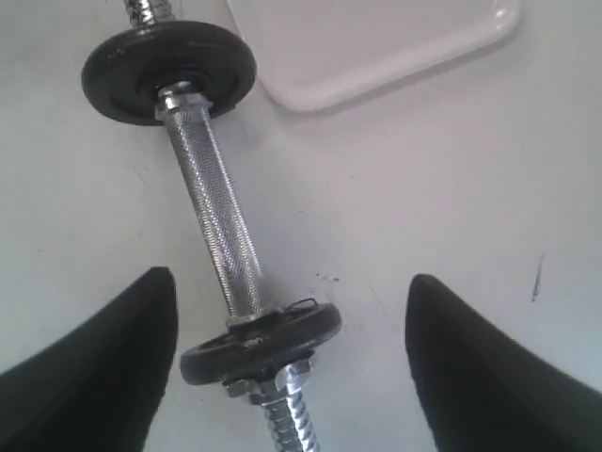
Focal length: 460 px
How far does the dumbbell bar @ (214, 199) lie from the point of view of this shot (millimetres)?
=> Around 235 mm.
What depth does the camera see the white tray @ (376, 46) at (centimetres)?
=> Roughly 32.7 cm from the viewpoint.
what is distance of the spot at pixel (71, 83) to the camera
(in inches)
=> About 11.8 in.
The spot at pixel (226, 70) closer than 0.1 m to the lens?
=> no
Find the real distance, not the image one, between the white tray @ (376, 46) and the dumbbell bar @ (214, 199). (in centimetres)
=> About 17.2 cm, straight-line.
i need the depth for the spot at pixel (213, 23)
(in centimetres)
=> Somewhere near 31.3 cm.
